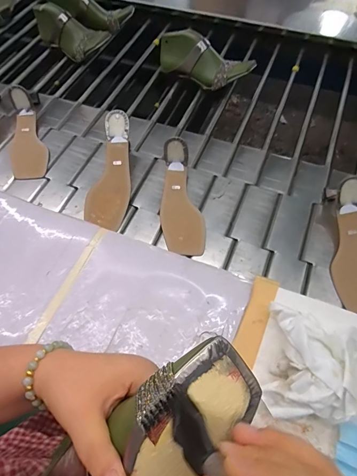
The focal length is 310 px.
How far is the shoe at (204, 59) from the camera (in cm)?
72.7
